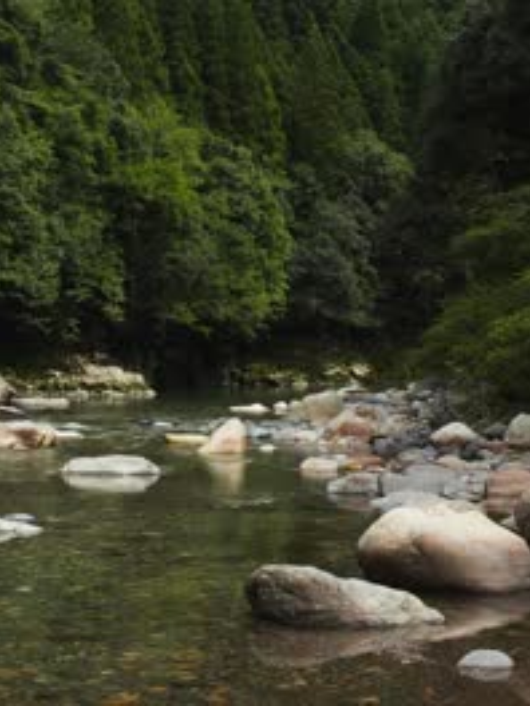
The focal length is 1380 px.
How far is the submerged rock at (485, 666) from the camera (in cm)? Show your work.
Edge pixels: (456, 664), (515, 664)
Real size: about 32.0 cm
Size in pixels = 515 - 456 = 59 px
Depth = focal length * real size / size in pixels = 1380 * 32.0 / 59 = 748.5 cm
